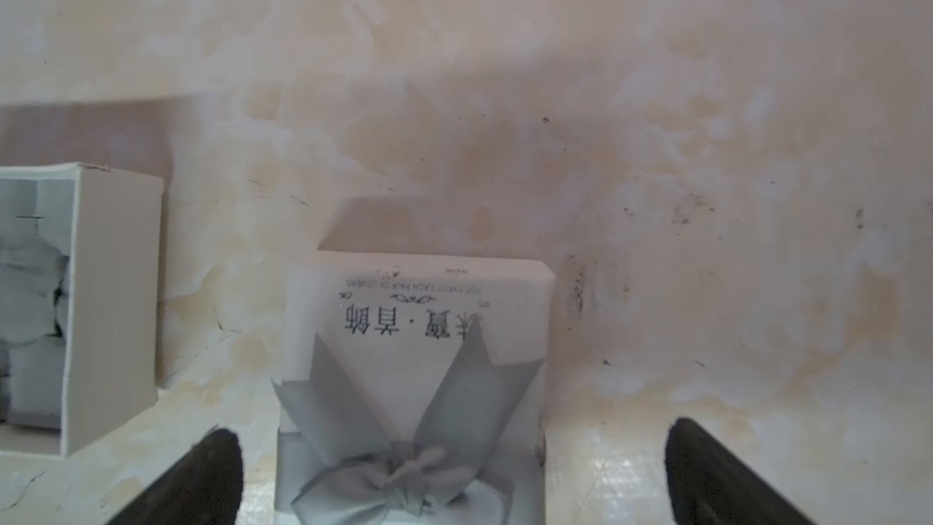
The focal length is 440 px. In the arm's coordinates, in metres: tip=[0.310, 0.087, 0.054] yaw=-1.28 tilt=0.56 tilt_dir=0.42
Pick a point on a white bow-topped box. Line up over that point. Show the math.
White bow-topped box: pixel (389, 310)
Going straight down, the gripper lands at: (462, 415)
Offset right in the picture ~ -0.021 m
Offset up in the picture ~ 0.025 m
Picture right, in the arm's axes = (cos(yaw), sin(yaw)) = (cos(-1.28), sin(-1.28)) = (0.287, -0.958)
Picture up, in the arm's axes = (-sin(yaw), cos(yaw)) = (0.958, 0.287)
Move = offset right * picture right + offset up * picture up = -0.021 * (0.287, -0.958) + 0.025 * (0.958, 0.287) = (0.018, 0.027) m
Target = tip + move = (0.310, 0.087) + (0.018, 0.027) = (0.328, 0.114) m
Length of the move = sqrt(0.018**2 + 0.027**2) = 0.032 m
Lined up already (within 0.02 m)? 0.032 >= 0.02, so no
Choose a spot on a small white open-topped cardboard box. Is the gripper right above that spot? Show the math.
Small white open-topped cardboard box: pixel (117, 199)
Going straight down, the gripper lands at: (462, 415)
Offset right in the picture ~ -0.106 m
Offset up in the picture ~ 0.054 m
Picture right, in the arm's axes = (cos(yaw), sin(yaw)) = (cos(-1.28), sin(-1.28)) = (0.287, -0.958)
Picture up, in the arm's axes = (-sin(yaw), cos(yaw)) = (0.958, 0.287)
Move = offset right * picture right + offset up * picture up = -0.106 * (0.287, -0.958) + 0.054 * (0.958, 0.287) = (0.021, 0.117) m
Target = tip + move = (0.310, 0.087) + (0.021, 0.117) = (0.331, 0.204) m
Length of the move = sqrt(0.021**2 + 0.117**2) = 0.119 m
Lined up (within 0.02 m)? 0.119 >= 0.02, so no
